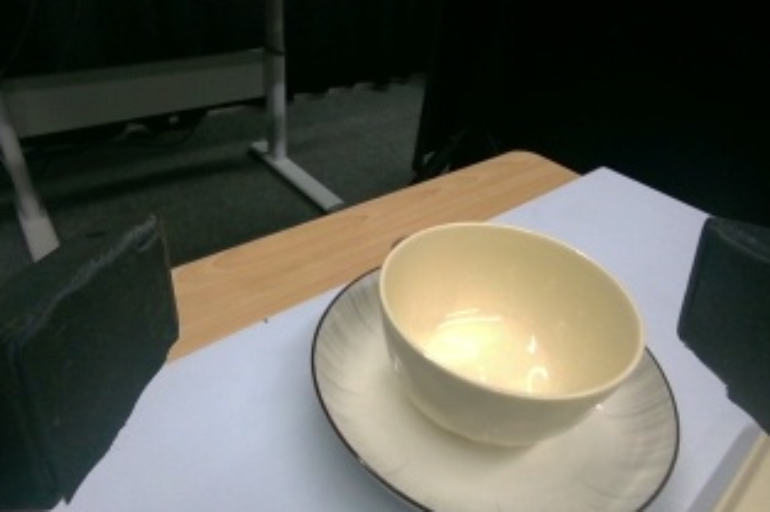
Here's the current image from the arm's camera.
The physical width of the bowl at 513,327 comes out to 11.5 centimeters.
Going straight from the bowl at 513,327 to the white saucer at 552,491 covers 9.3 centimeters.
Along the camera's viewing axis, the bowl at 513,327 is 30.5 centimeters out.
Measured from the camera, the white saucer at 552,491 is 23.9 centimeters away.
